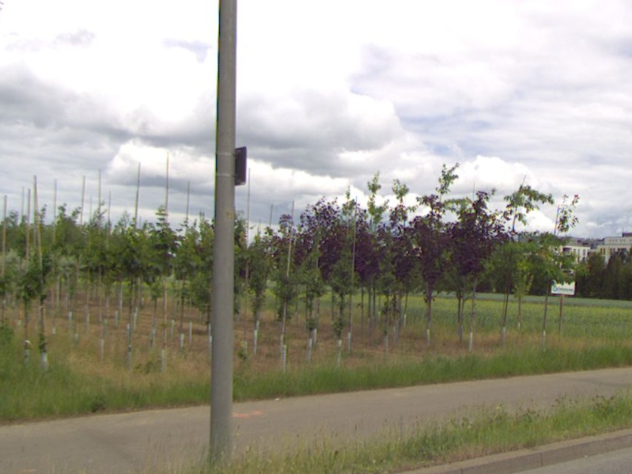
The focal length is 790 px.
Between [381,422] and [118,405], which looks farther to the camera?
[118,405]

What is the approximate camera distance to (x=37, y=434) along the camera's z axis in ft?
32.0

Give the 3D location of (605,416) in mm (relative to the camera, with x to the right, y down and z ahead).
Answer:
(3052, 1819, 8001)

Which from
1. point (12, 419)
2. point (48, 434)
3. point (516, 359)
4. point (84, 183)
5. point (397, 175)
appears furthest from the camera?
point (397, 175)

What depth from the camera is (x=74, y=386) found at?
12126 millimetres

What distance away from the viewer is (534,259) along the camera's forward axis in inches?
1009

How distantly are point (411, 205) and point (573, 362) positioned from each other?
39.8 feet

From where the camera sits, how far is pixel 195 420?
11.0 m

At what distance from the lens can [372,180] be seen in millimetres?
32373

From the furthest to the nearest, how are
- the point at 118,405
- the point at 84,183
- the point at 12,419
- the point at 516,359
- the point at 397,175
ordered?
the point at 397,175 → the point at 84,183 → the point at 516,359 → the point at 118,405 → the point at 12,419

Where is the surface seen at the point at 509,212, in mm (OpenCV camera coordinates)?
(6576, -802, 26243)

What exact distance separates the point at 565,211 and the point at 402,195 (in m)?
7.47

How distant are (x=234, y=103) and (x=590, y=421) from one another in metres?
4.50

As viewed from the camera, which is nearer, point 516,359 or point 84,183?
point 516,359

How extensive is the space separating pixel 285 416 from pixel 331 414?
732mm

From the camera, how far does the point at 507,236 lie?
23.2 metres

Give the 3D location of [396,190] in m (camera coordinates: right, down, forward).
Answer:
(3.19, -1.74, 30.63)

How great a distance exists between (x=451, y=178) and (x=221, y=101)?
76.0 ft

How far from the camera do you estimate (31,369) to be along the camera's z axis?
14.4 metres

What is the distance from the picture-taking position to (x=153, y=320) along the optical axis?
121 feet

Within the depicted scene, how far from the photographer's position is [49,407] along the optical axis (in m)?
11.4

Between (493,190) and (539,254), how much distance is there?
328 centimetres
